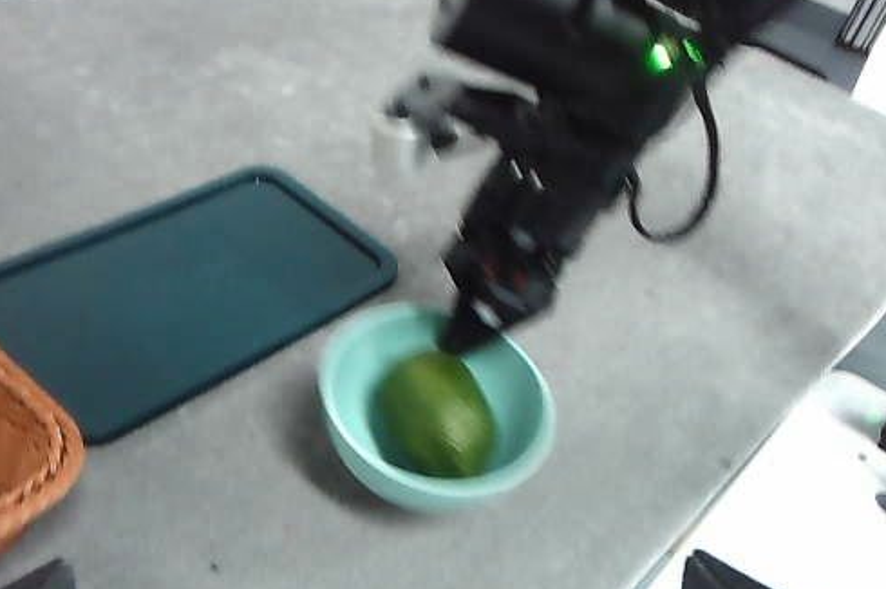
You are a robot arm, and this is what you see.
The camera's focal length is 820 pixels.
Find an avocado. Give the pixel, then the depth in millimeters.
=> (438, 412), 448 millimeters
